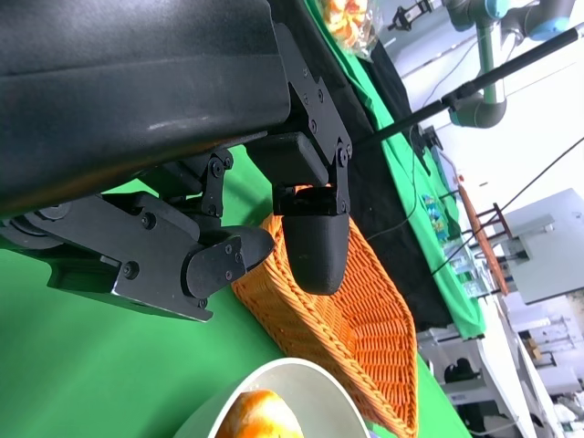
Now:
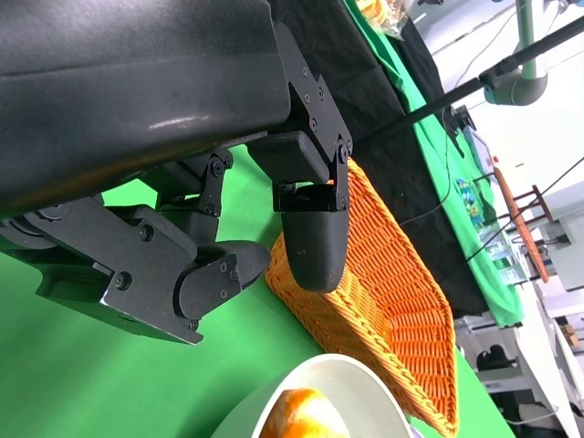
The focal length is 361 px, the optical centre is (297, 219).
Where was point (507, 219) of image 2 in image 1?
[470, 234]
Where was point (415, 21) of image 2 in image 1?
[385, 45]
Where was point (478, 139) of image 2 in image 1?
[445, 158]
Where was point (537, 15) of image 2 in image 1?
[496, 45]
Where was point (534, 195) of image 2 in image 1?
[495, 212]
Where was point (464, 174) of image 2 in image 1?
[430, 191]
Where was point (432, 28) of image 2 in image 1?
[402, 52]
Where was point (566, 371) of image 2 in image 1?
[528, 383]
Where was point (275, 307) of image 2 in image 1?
[240, 315]
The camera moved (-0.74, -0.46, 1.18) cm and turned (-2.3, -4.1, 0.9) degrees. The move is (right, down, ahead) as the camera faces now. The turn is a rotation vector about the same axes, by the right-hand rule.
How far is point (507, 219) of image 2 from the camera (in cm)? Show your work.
Match in image 1: (470, 234)
Lens distortion: small
With the camera's turn undone = (470, 234) rotated by (2.3, 4.1, -0.9) degrees = (503, 217)
Parallax in x = 503 − 507 = -4 px, too small to triangulate
Depth ≈ 101.8 cm
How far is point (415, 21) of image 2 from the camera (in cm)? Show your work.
Match in image 1: (385, 45)
Lens distortion: small
With the camera's turn undone = (385, 45) rotated by (2.3, 4.1, -0.9) degrees = (412, 21)
Parallax in x = 412 − 415 = -3 px, too small to triangulate
Depth ≈ 122.2 cm
